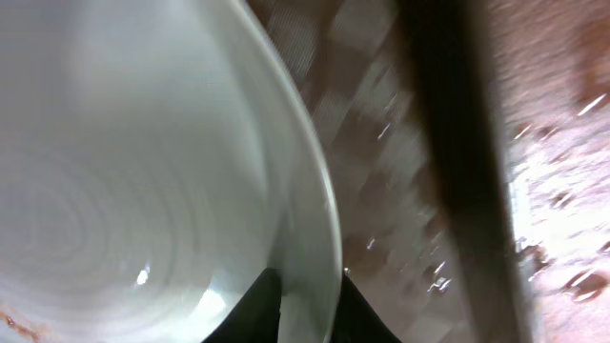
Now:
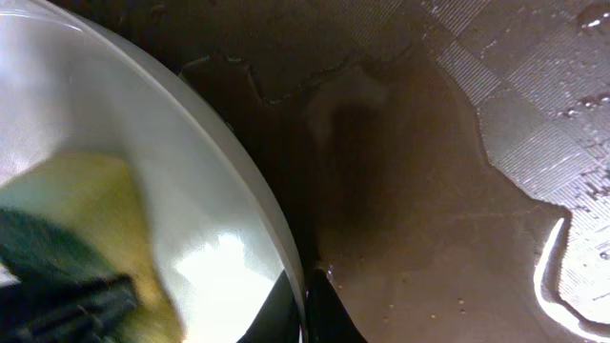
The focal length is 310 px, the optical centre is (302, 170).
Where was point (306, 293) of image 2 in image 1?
on the gripper
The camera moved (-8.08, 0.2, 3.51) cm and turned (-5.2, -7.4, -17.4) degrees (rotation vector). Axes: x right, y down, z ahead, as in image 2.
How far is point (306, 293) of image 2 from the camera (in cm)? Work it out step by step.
In image 1: it moves with the camera, so can't triangulate
Depth ≈ 8.5 cm
